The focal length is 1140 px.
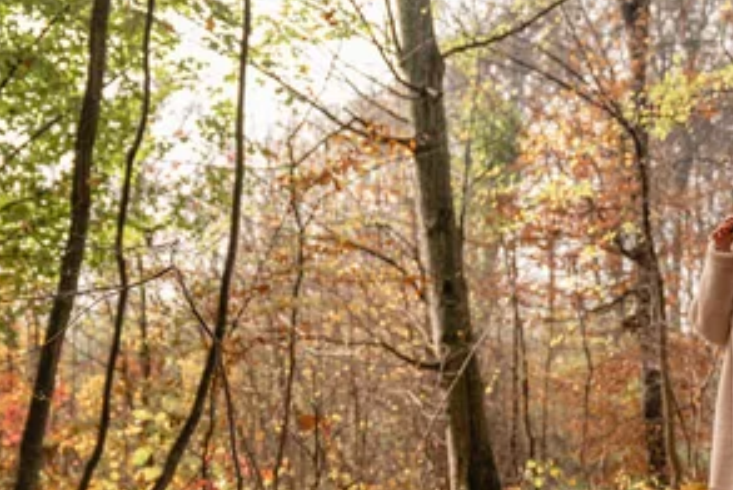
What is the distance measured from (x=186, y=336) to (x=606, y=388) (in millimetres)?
6976

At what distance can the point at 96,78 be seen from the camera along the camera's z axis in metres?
7.93

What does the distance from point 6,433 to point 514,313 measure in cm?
723

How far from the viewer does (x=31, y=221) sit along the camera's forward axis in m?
9.46

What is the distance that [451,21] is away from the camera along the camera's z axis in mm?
13228

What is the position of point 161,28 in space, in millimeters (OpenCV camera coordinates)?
(-1771, -1860, 9831)

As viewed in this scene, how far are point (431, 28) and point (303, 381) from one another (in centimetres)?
682

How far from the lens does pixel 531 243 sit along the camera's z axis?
52.9ft

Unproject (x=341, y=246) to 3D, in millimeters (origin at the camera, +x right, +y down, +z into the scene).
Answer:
(-234, 15, 10474)

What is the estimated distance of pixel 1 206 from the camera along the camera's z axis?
949cm

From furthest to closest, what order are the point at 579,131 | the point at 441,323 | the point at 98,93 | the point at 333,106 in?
the point at 579,131 > the point at 333,106 > the point at 441,323 > the point at 98,93

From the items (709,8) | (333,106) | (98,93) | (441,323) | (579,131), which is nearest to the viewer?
(98,93)

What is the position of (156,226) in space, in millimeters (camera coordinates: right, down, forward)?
(-1865, -164, 10033)

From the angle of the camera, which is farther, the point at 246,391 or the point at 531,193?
the point at 531,193

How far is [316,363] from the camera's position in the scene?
1440cm

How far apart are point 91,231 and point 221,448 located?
537 cm

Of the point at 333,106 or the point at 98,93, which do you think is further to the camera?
the point at 333,106

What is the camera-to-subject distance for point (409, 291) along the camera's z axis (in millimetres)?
14682

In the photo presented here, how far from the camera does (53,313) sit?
875 cm

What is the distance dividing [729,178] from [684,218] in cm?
186

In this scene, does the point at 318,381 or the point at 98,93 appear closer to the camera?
the point at 98,93

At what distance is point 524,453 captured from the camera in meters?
20.7

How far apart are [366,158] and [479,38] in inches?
66.3
